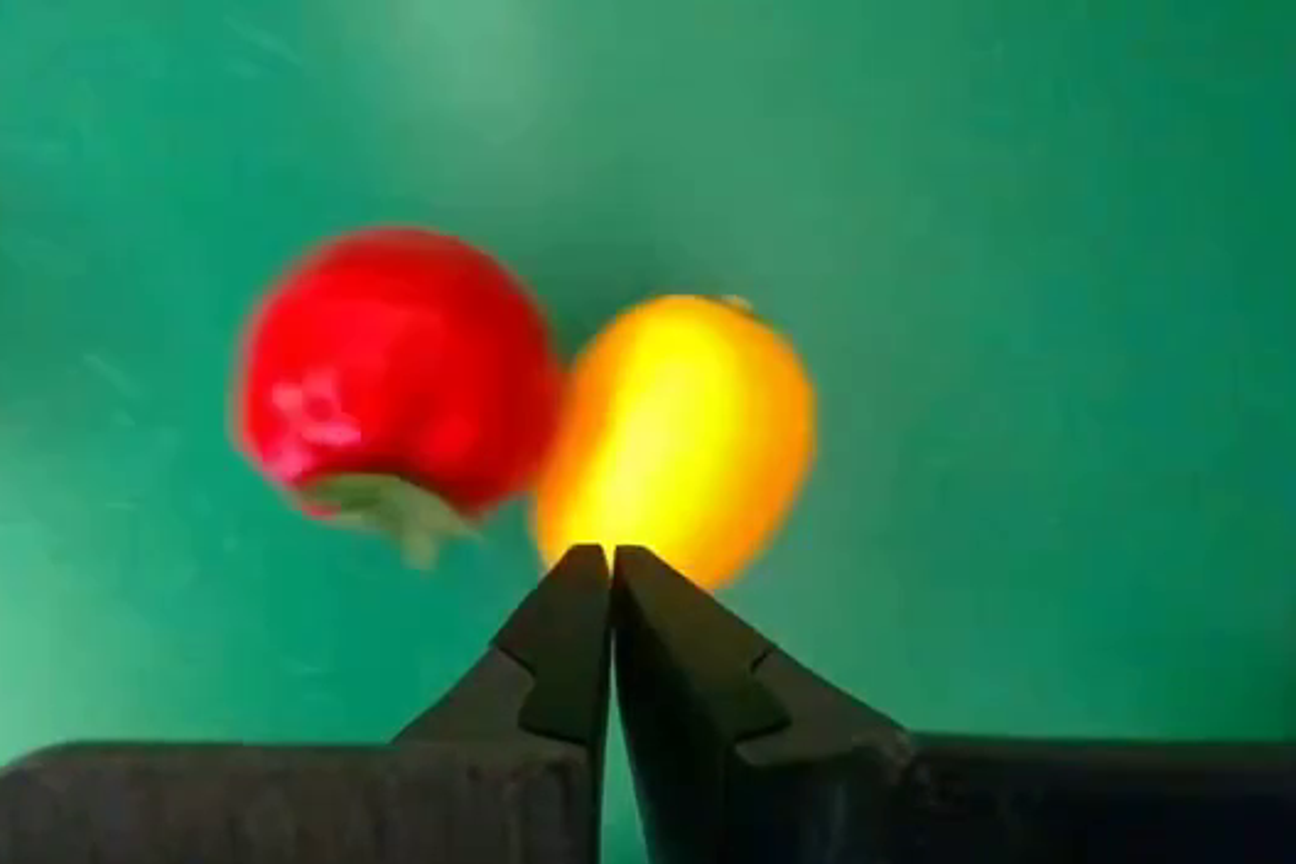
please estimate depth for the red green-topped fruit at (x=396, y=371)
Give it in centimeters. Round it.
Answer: 15 centimeters
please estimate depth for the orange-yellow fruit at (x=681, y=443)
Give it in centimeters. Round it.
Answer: 16 centimeters
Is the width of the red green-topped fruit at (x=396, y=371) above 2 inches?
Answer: yes
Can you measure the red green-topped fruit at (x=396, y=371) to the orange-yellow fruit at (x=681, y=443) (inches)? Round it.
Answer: 2 inches
